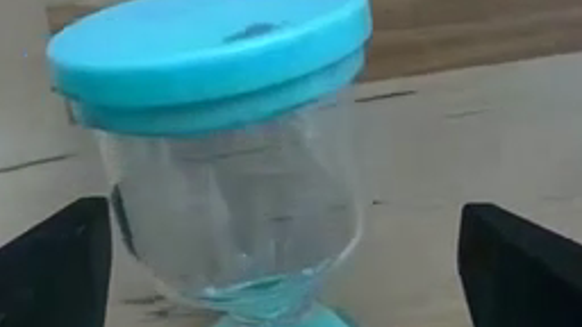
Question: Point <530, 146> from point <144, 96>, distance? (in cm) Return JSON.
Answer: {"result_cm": 7.5}

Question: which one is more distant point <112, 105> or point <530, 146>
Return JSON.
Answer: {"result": "point <530, 146>"}

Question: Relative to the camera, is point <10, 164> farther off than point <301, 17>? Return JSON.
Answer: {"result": true}

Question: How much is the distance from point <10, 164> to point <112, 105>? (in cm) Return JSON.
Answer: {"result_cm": 4.3}

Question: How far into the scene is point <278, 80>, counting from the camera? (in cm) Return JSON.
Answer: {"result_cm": 9.0}

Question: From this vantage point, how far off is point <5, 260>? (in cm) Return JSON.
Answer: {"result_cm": 8.0}

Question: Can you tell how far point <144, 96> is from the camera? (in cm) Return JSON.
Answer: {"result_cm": 8.8}

